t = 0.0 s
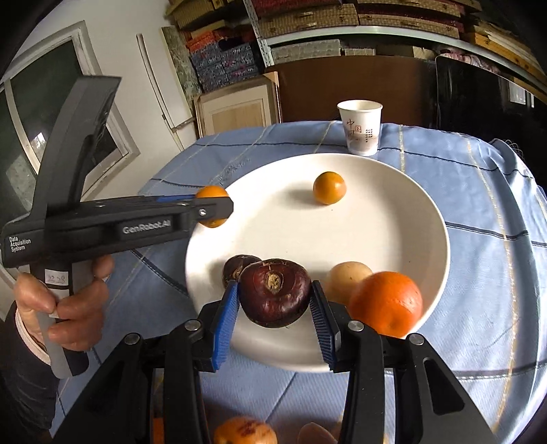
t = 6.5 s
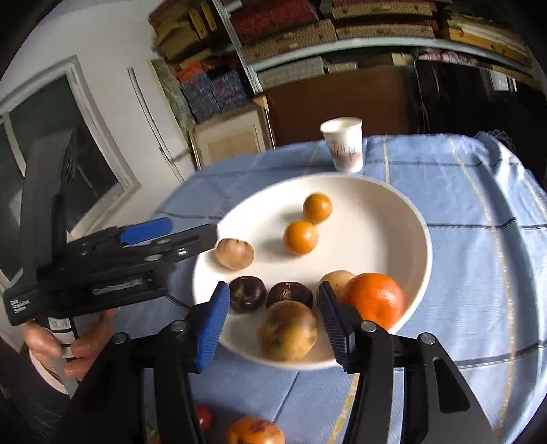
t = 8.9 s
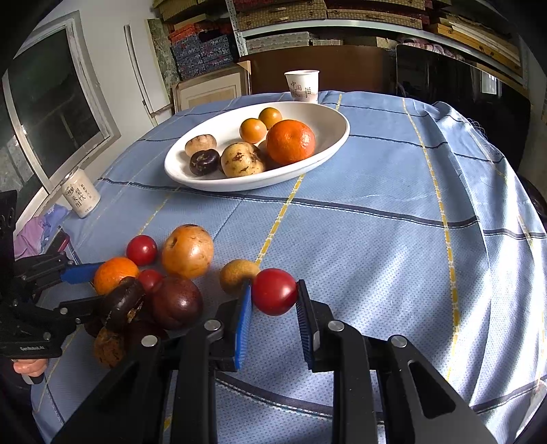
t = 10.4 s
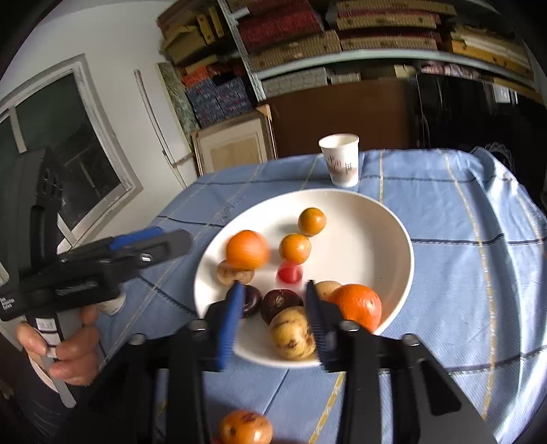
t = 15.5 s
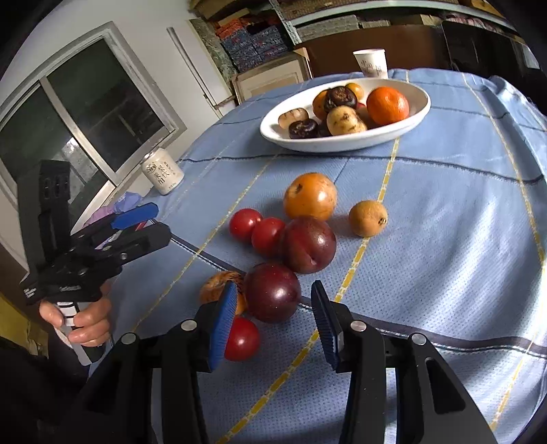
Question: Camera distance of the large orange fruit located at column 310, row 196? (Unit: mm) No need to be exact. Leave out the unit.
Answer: 154

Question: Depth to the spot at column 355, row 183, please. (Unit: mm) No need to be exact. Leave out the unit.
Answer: 187

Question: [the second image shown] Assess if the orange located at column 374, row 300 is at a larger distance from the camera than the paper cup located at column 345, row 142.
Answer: no

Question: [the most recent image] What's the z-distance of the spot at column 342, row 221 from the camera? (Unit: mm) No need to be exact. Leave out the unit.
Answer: 167

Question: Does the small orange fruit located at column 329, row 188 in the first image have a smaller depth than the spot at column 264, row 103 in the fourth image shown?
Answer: yes

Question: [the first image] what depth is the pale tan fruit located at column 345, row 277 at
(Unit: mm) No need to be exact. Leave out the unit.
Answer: 143

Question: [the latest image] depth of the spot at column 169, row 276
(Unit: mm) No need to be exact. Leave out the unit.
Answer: 219

